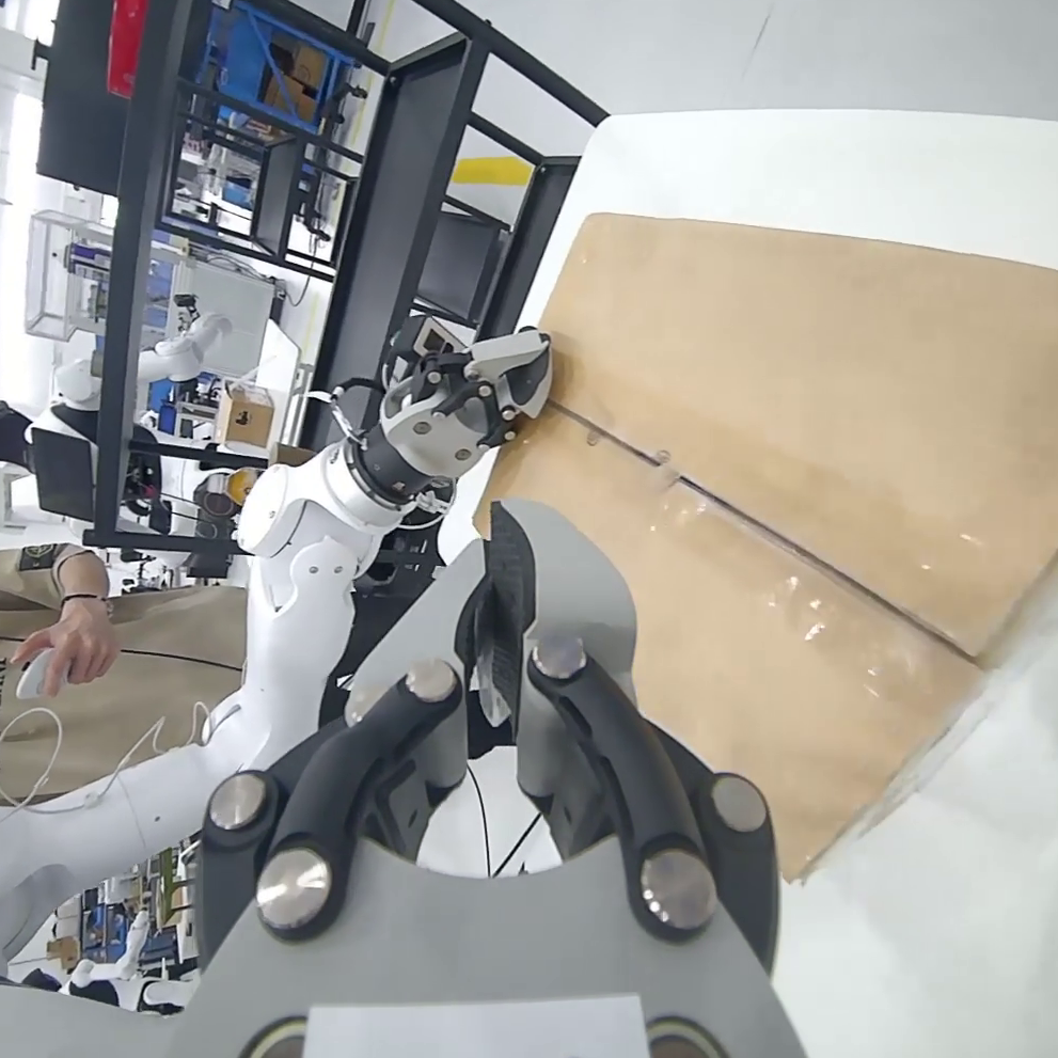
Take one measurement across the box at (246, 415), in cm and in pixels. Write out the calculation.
Real size ≈ 18.6 cm
Edges: (218, 412), (274, 419)
Size in pixels = sqrt((274 - 218)^2 + (419 - 412)^2) = 56 px
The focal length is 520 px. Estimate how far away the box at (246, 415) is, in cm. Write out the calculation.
Distance = focal length * real size / size in pixels = 520 * 18.6 / 56 = 172.7 cm
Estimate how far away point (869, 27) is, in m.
0.936
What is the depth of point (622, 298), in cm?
30.5
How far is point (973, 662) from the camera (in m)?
0.161
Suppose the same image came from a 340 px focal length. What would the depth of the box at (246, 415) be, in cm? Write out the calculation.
Distance = focal length * real size / size in pixels = 340 * 18.6 / 56 = 112.9 cm
